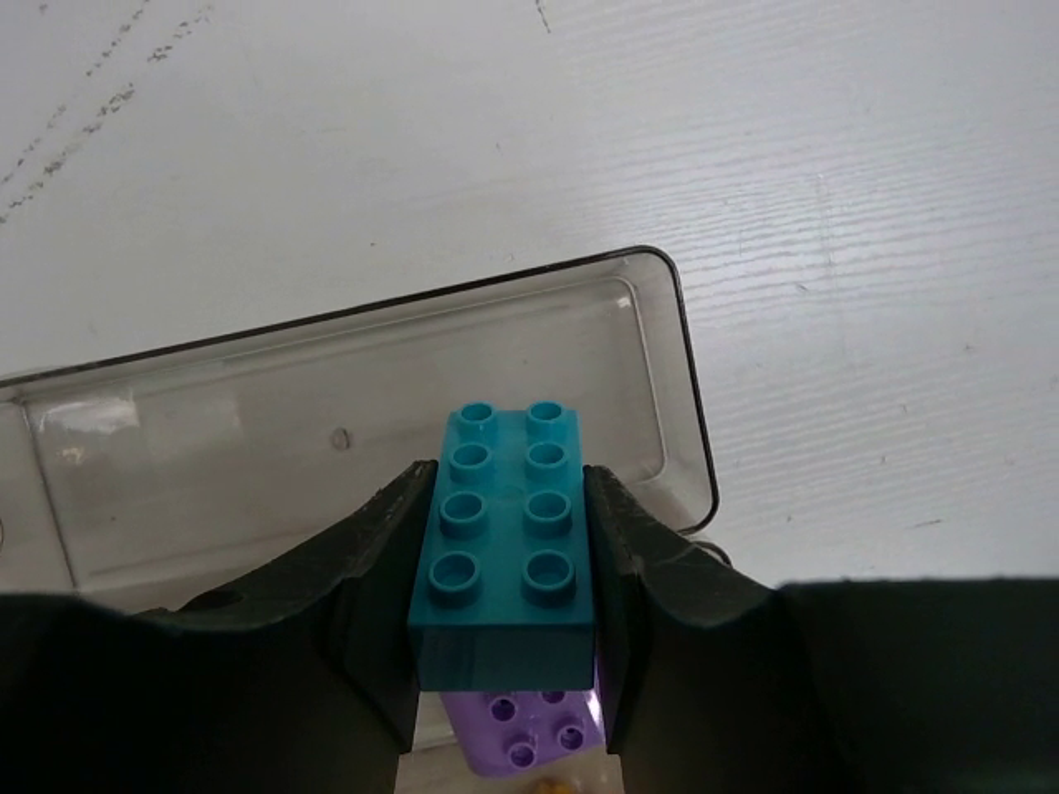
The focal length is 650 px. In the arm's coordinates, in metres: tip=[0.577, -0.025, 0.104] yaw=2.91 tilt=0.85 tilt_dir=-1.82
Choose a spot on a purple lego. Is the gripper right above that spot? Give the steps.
Purple lego: pixel (508, 731)
Going straight down, the gripper lands at: (508, 476)
Offset right in the image ≈ -0.002 m
Offset up in the image ≈ -0.083 m
Image right, in the arm's axes = (cos(yaw), sin(yaw)) = (cos(2.91), sin(2.91)) = (-0.973, 0.230)
Image up, in the arm's axes = (-sin(yaw), cos(yaw)) = (-0.230, -0.973)
Move = offset right × image right + offset up × image up = -0.002 × (-0.973, 0.230) + (-0.083) × (-0.230, -0.973) = (0.021, 0.080) m
Target = tip + move = (0.577, -0.025) + (0.021, 0.080) = (0.598, 0.055) m
Distance to move = √(0.021² + 0.080²) = 0.083 m
Lined up (within 0.02 m)? 0.083 ≥ 0.02, so no
